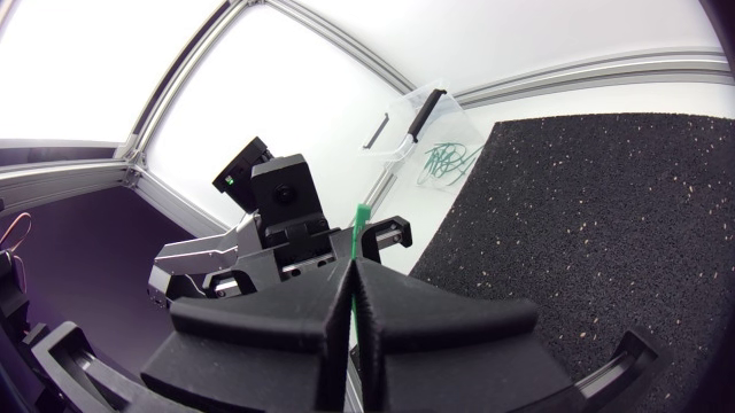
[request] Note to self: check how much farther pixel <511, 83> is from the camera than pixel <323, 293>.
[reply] Approx. 41 cm.
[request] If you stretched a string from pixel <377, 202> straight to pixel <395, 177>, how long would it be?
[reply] Approx. 10 cm.
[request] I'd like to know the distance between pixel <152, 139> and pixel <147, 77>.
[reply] Approx. 23 cm.
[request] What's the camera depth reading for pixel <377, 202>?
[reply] Approx. 83 cm.
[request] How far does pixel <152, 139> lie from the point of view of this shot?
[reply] Approx. 64 cm.
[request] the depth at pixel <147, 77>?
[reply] Approx. 49 cm.
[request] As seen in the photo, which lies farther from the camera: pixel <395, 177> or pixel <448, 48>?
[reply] Pixel <395, 177>.
